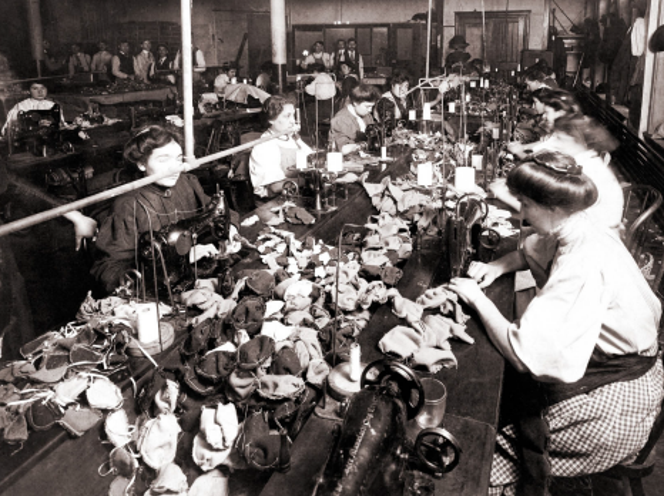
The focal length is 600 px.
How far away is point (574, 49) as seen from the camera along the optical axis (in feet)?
42.7

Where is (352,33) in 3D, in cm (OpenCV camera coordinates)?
(53, -553, 1528)

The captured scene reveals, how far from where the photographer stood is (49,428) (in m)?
1.58

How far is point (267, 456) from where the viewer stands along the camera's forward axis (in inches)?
56.6

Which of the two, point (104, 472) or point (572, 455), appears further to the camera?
point (572, 455)

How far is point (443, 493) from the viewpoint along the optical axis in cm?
132

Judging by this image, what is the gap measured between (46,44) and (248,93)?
8559mm

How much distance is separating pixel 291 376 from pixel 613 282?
41.1 inches

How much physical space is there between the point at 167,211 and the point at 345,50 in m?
12.0

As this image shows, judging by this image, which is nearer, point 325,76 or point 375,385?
point 375,385

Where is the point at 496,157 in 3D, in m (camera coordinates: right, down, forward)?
(1.27, -0.70, 4.58)

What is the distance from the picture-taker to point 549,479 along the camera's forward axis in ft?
6.06

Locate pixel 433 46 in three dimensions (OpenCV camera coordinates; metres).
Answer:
(2.46, -4.87, 14.25)

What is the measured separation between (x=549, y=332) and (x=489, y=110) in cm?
616

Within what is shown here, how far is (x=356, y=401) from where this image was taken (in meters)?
1.38

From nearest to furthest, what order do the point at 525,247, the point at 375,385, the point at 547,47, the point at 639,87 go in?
the point at 375,385 < the point at 525,247 < the point at 639,87 < the point at 547,47

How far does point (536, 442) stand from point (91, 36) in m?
17.9

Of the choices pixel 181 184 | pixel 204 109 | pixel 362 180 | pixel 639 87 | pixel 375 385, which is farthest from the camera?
pixel 204 109

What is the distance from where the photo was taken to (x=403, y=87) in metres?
7.43

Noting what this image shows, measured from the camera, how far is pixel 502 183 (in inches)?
149

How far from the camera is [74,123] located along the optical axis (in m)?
6.81

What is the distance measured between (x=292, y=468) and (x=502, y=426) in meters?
0.92
